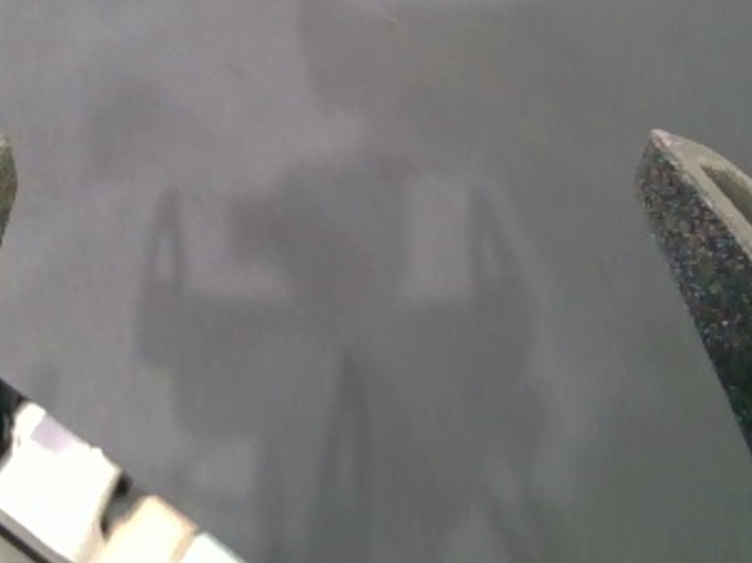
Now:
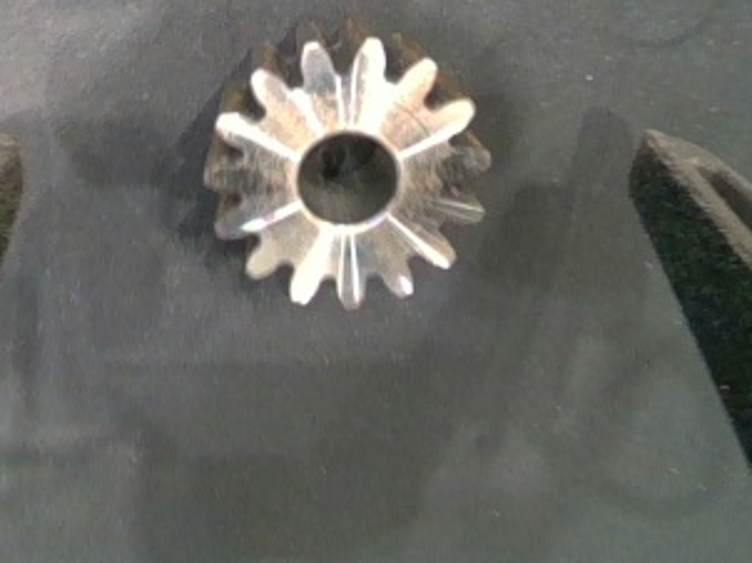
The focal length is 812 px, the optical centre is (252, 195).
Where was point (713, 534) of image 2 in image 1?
[396, 123]
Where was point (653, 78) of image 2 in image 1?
out of view
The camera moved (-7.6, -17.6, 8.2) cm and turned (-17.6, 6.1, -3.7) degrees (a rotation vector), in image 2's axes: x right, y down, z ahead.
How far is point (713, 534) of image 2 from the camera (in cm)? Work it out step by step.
In image 1: (396, 123)
Lens distortion: small
Corrected for the turn = (396, 123) rotated by (17.6, -6.1, 3.7) degrees = (328, -134)
Shift in y = -134 - 534 = -668 px
Pixels from centre = -134 - 195 = -329 px
Depth = (focal length * move down - pixels from centre * move ahead) / shift = (812 * (-17.6) - (-329) * 8.2) / (-668) = (-14291.2 - (-2697.8)) / (-668) = -11593.4 / (-668) = 17.4 cm
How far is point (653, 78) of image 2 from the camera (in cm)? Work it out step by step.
In image 1: out of view, so can't triangulate
Depth ~ 13.9 cm
